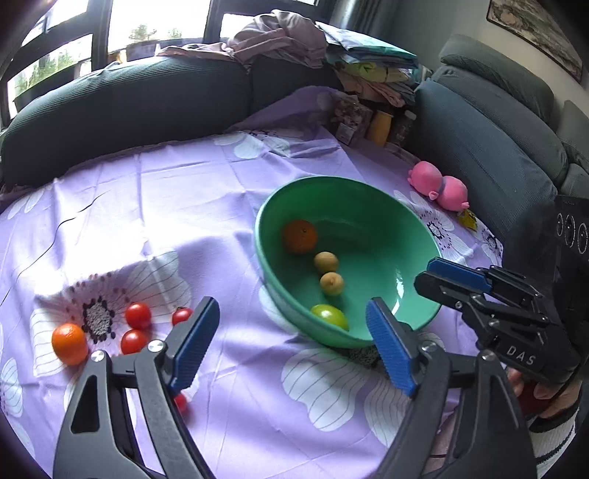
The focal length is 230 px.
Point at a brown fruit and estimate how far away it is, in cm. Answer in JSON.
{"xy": [332, 283], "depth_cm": 24.0}
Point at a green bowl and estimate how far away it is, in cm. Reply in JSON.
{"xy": [381, 245], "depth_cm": 29.4}
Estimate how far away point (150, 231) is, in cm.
23.0
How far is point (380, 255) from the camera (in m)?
0.292
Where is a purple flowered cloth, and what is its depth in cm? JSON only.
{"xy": [156, 227], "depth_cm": 24.1}
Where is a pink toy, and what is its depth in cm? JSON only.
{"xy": [451, 193], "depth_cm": 46.2}
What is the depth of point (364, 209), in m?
0.293
